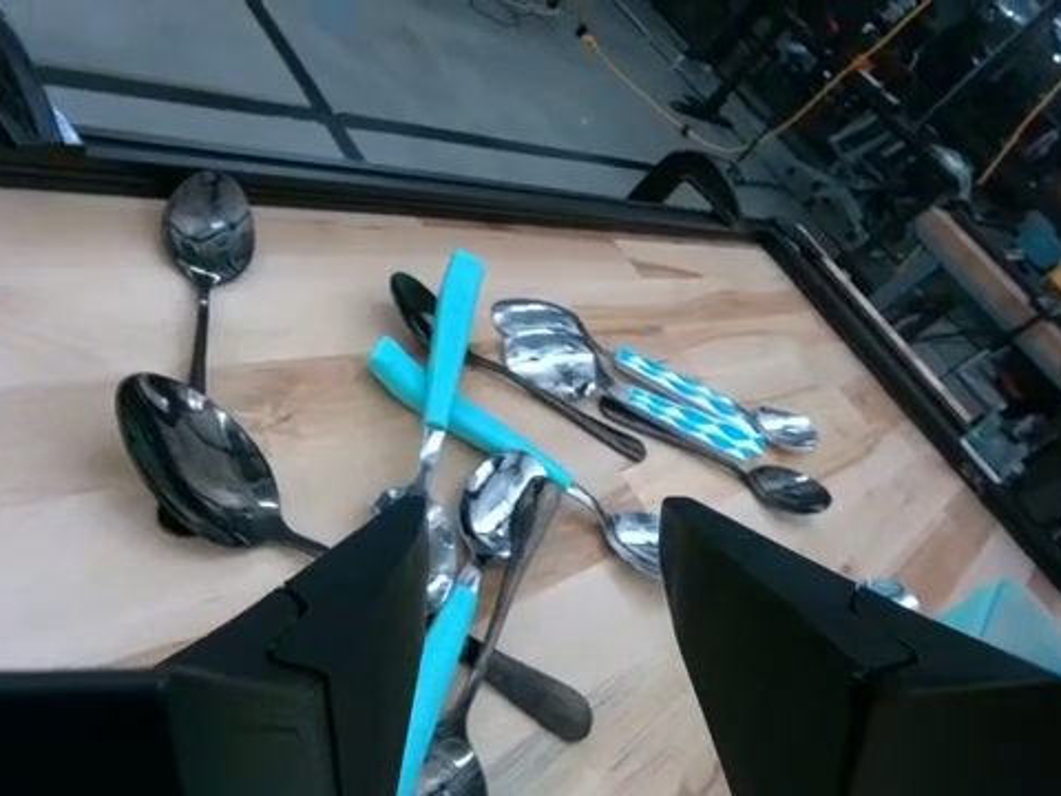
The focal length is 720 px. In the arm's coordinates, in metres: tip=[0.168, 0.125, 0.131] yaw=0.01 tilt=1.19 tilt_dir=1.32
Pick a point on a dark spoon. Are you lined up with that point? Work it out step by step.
Dark spoon: at (416, 299)
Going straight down, the gripper lands at: (238, 782)
Gap right in the image ~ 0.029 m
Gap up in the image ~ 0.212 m
Image right, in the arm's axes = (cos(yaw), sin(yaw)) = (cos(0.01), sin(0.01)) = (1.000, 0.010)
Image up, in the arm's axes = (-sin(yaw), cos(yaw)) = (-0.010, 1.000)
Move = gap right * image right + gap up * image up = 0.029 * (1.000, 0.010) + 0.212 * (-0.010, 1.000) = (0.027, 0.212) m
Goal = tip + move = (0.168, 0.125) + (0.027, 0.212) = (0.195, 0.337) m
Length of the move = sqrt(0.027**2 + 0.212**2) = 0.214 m
Lined up (within 0.02 m)? 0.214 >= 0.02, so no
